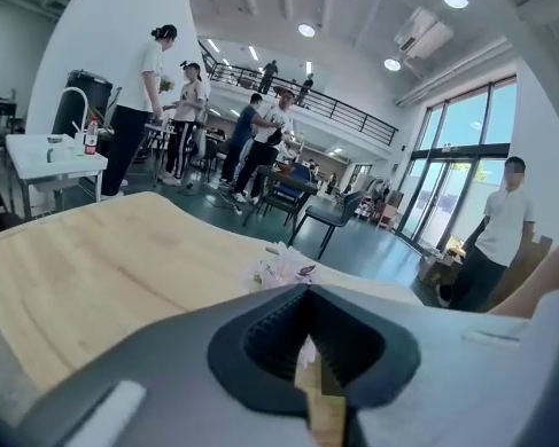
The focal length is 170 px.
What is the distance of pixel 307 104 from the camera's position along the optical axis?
5.20 m

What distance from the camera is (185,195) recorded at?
197.3 centimetres

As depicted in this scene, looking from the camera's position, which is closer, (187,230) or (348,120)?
(187,230)

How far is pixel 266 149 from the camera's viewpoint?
6.986ft

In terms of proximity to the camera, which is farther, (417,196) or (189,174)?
(417,196)

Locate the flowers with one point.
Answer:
(279, 268)

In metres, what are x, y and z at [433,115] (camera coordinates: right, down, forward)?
(4.642, -3.227, 3.407)

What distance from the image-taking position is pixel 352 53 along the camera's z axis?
400.8 cm

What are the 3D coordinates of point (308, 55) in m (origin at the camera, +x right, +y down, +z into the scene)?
(0.837, -5.995, 4.461)

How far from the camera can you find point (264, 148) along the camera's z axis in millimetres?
2122

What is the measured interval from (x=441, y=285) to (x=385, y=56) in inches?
269.30

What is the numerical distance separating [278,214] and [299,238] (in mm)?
629

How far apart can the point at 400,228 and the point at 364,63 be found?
19.227ft

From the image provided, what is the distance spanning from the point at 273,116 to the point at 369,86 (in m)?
5.33

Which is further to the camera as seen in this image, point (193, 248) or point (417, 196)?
point (417, 196)

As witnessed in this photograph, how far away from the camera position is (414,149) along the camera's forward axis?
13.402 feet

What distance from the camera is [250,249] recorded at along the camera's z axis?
25.95 inches

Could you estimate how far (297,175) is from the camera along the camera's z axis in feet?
7.43
